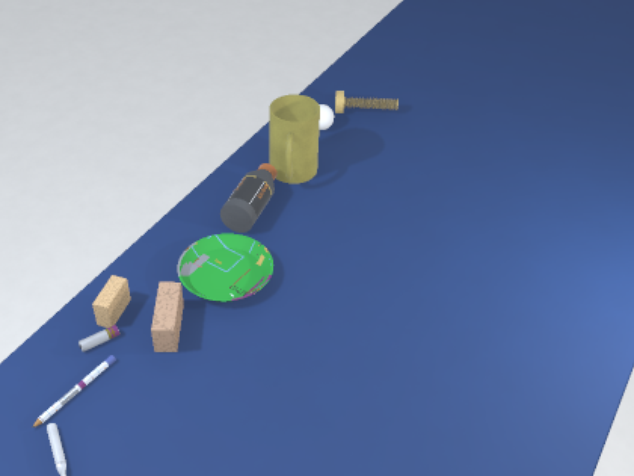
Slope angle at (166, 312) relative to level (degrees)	0
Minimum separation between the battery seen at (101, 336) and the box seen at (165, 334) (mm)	47
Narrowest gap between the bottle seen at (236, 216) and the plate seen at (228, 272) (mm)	21
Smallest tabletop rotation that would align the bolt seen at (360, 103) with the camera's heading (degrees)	90
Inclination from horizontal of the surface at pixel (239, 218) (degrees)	89
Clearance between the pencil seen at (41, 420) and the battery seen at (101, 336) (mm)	25
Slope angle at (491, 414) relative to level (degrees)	0
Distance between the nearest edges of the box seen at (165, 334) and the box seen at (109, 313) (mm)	43
